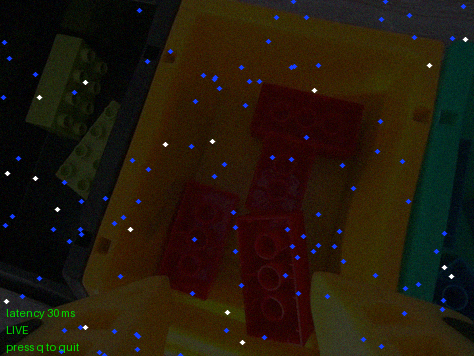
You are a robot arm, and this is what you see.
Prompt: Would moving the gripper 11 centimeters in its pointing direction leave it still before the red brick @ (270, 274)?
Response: no

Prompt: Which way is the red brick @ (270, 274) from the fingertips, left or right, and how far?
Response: right: 1.7 centimeters

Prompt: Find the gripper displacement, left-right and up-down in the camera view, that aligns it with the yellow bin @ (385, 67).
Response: right: 6.8 centimeters, then up: 6.2 centimeters

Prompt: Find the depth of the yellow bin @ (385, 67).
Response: ~13.4 centimeters

